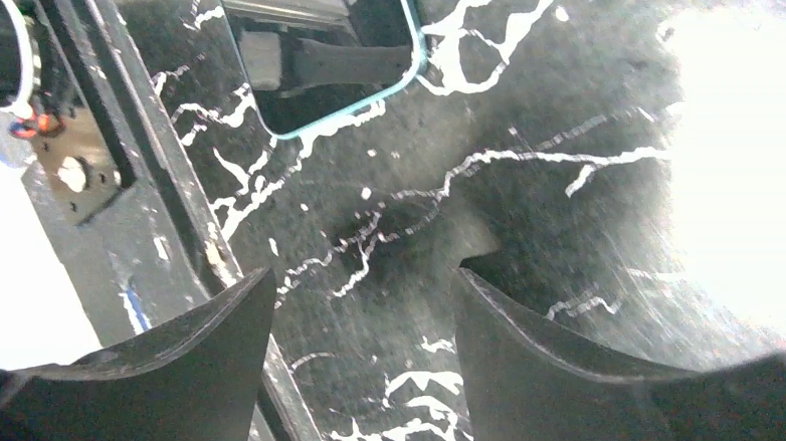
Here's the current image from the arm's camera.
how far forward must the claw go to be level with the phone located at (x=329, y=38)
No need to be exact. Reply in plain English.
6 cm or so.
Tell me whether the phone located at (x=329, y=38) is left or right of the end effector. Reply in plain English.
Left, judging by the image.
